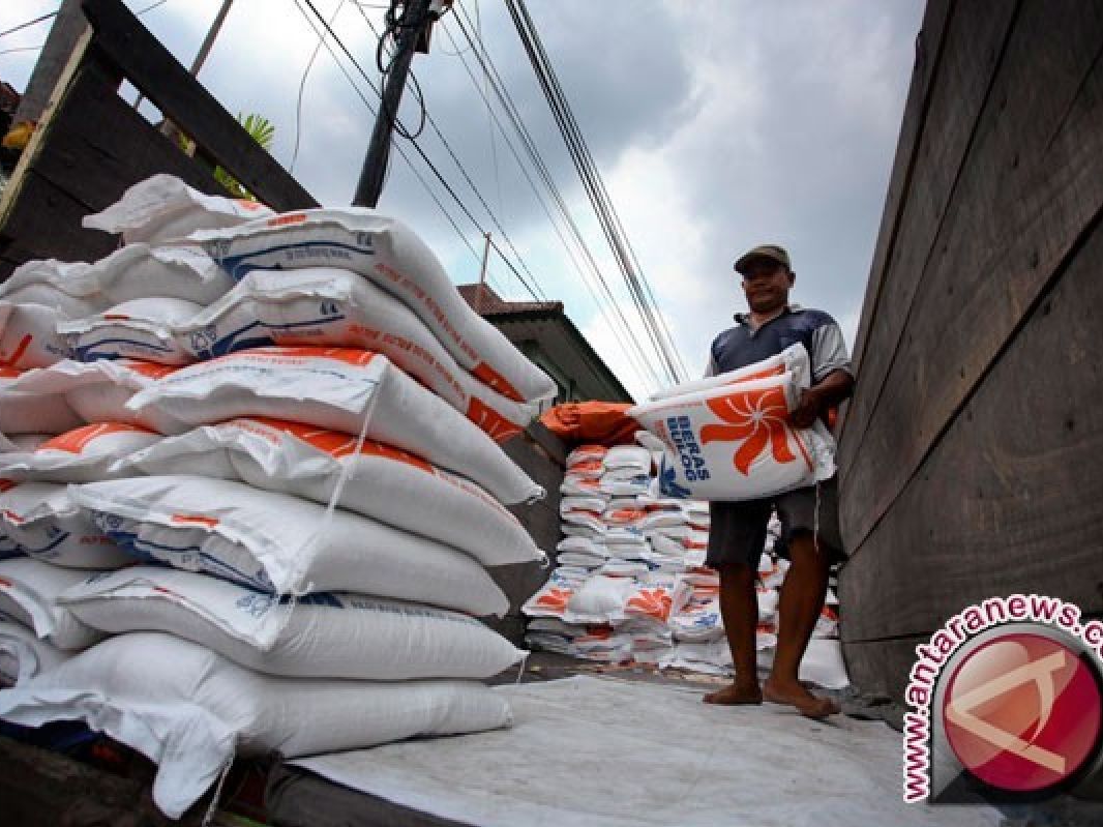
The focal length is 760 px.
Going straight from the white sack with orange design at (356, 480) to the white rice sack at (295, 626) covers 0.27 meters.
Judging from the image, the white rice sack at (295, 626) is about 0.73 meters long.
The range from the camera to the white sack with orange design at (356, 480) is 1.33 meters.
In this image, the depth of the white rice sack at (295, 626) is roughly 1.16 meters.
